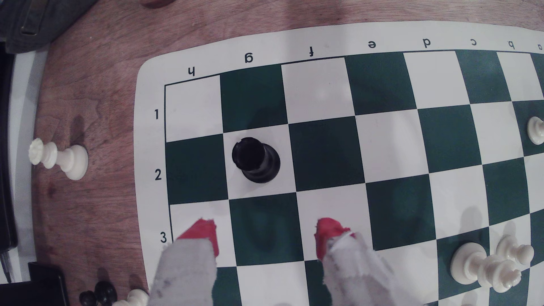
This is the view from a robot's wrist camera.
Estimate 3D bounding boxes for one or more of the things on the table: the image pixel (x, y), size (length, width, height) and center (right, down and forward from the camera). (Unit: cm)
black chess piece: [259, 162]; [1.8, 1.8, 3.3]; [-0.6, 0.5, 17.3] cm

